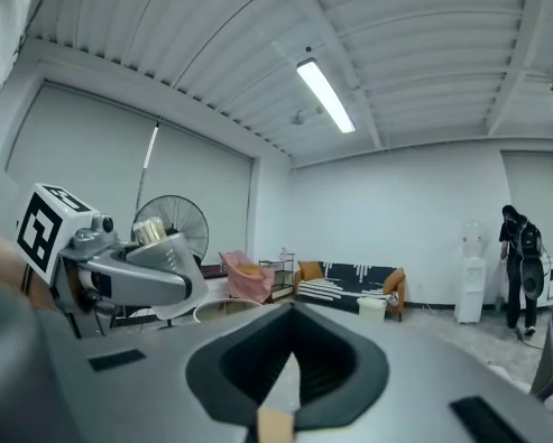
Query: Depth reading at the surface at (185, 201)?
Result: 1.60 metres
Query: Depth estimate for the surface at (263, 254), please.
Result: 3.07 metres
Query: Work out how far the surface at (394, 217) is from the camera's viewpoint.
Result: 2.40 metres
